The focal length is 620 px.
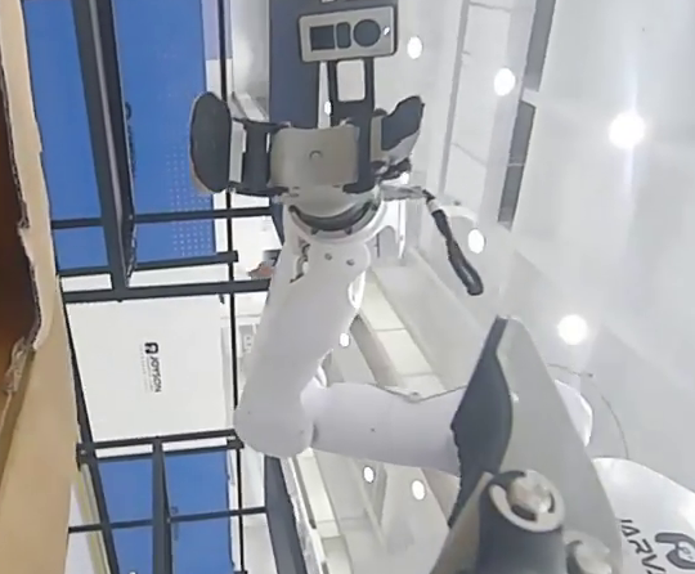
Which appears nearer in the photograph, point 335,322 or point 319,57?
point 319,57

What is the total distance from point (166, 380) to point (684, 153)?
3696 millimetres

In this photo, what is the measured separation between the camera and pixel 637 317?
504.1cm

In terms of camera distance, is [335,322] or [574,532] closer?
[574,532]

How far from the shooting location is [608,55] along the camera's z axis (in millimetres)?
4828

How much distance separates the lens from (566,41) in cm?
504.1

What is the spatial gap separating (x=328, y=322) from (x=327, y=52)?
23.1 centimetres

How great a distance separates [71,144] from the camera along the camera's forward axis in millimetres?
2861

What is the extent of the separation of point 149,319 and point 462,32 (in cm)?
390.0

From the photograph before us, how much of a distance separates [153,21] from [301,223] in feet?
8.963

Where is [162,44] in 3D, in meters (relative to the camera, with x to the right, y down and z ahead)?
(-0.862, -1.166, 2.841)

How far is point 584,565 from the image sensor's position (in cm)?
8.9

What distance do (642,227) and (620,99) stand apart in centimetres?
90.8

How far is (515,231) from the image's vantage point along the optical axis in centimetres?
572.4

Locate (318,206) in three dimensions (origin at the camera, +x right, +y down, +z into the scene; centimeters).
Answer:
(-2.0, -5.6, 43.9)

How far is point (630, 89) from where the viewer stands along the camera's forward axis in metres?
4.762

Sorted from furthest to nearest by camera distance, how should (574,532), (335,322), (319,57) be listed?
(335,322) → (319,57) → (574,532)

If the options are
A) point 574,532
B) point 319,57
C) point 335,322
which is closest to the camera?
point 574,532

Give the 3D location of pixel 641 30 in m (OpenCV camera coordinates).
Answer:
(1.942, -1.719, 4.620)

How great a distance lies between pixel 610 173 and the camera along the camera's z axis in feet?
16.374

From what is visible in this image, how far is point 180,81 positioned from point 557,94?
3.292 m

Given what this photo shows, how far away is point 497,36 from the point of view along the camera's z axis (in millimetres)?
5493
